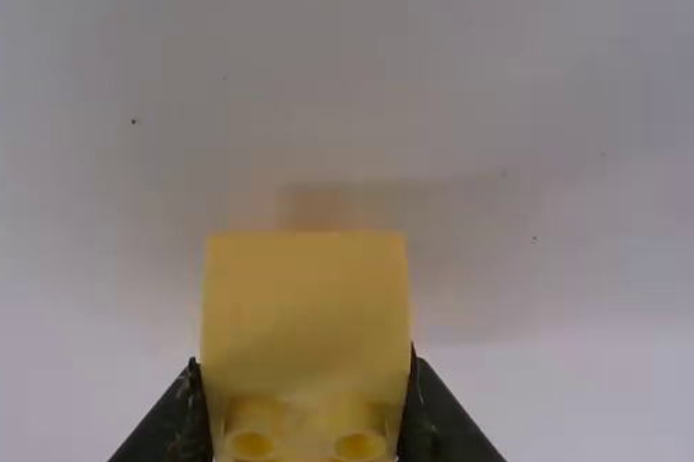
Query: Tell me the gap between the fingertips and the yellow block near (306, 317). Answer in centimeters.
Result: 1.9 centimetres
